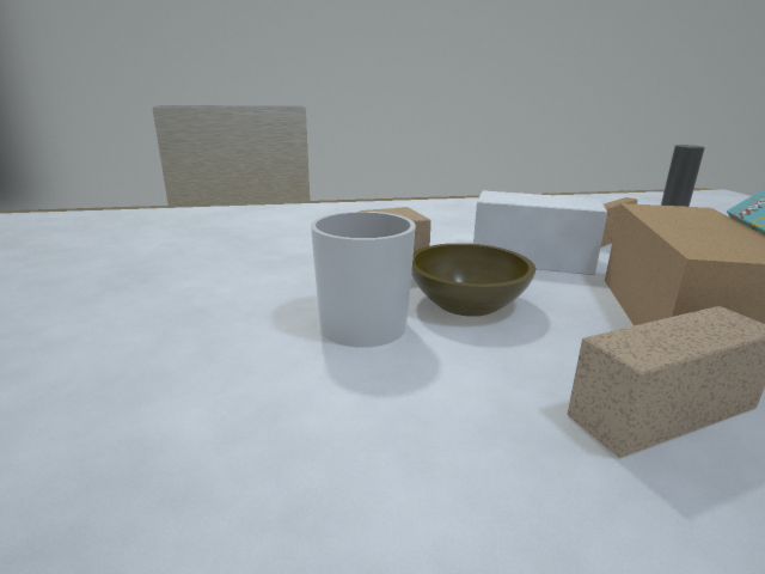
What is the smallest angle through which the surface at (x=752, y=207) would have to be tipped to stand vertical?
~50 deg

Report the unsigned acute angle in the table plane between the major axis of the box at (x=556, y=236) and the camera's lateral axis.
~16 deg

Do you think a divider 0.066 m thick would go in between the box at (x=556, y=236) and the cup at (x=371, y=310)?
yes

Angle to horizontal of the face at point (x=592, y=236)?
~90 deg

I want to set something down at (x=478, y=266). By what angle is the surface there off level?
~56 deg

